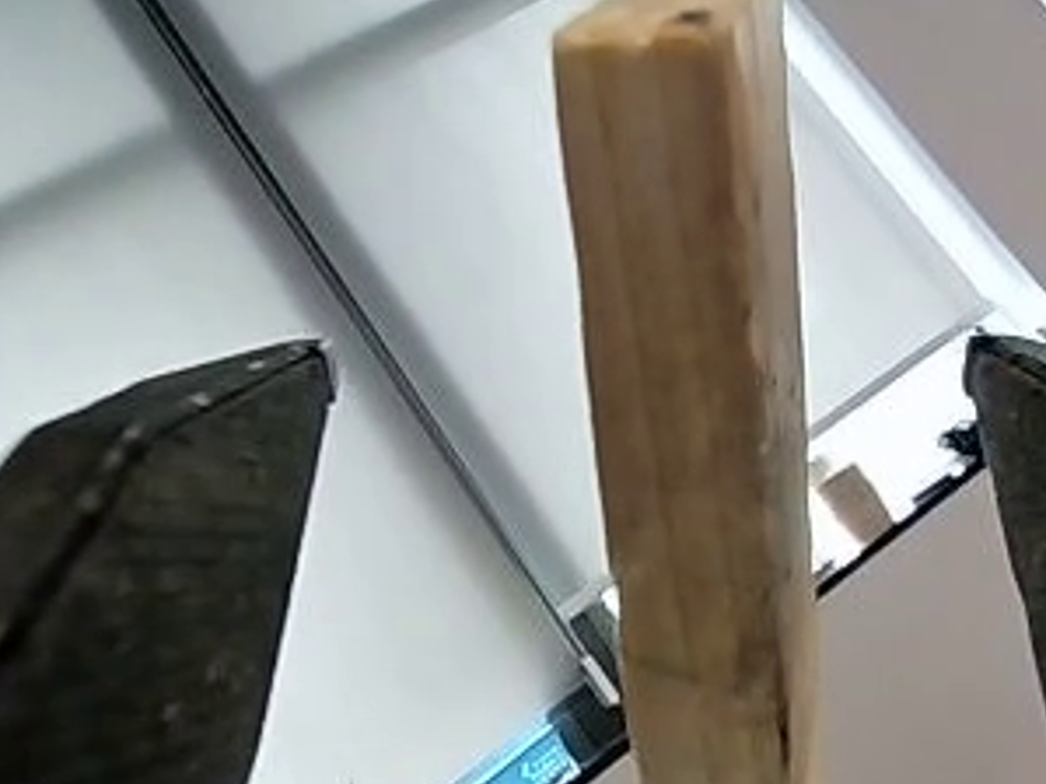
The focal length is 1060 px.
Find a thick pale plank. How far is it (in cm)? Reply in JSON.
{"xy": [669, 71], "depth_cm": 7.7}
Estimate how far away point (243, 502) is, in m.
0.083
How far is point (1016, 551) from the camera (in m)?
0.100
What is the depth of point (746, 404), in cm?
8.2
